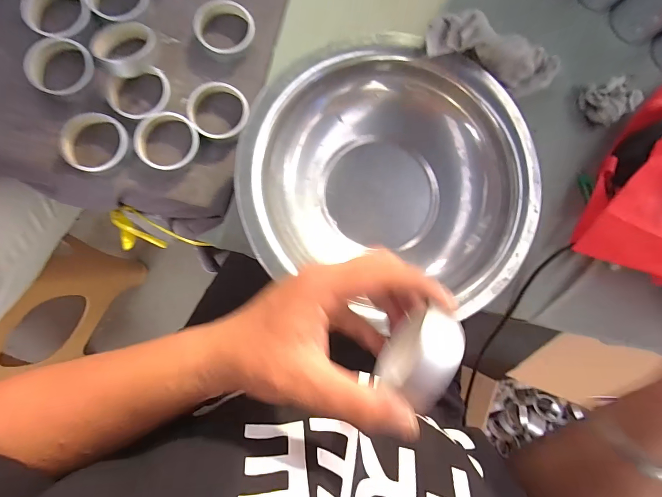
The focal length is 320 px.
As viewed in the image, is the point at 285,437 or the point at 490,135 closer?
the point at 285,437

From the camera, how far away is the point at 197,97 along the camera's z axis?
1.169ft

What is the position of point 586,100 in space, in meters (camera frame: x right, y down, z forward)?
(0.317, -0.183, 0.403)

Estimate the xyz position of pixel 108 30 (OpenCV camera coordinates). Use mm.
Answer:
(-244, -239, 350)

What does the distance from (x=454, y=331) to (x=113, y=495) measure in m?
0.21

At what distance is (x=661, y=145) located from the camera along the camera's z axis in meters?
0.36

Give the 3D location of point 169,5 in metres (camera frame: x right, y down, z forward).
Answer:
(-0.190, -0.285, 0.375)

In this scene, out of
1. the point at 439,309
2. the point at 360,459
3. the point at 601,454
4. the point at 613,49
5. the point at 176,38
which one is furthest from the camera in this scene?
the point at 613,49

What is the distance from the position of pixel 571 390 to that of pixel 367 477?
0.51 meters

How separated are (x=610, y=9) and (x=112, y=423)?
27.35 inches

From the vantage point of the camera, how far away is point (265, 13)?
1.283 ft

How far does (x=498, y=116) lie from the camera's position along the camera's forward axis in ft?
1.15

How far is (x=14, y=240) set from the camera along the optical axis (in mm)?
477

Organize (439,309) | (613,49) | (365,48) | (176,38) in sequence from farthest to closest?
(613,49) > (176,38) > (365,48) > (439,309)

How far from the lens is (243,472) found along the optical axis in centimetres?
18.3

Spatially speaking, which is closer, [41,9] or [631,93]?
[41,9]

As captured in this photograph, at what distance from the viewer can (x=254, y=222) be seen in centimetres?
31.4

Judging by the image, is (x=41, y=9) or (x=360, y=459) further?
(x=41, y=9)

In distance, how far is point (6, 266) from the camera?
478 mm

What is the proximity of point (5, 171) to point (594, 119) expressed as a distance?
72.5 cm

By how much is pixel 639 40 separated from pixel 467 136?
30.8cm

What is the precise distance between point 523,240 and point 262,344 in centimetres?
29.3

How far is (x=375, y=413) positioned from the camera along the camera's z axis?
16.7 centimetres
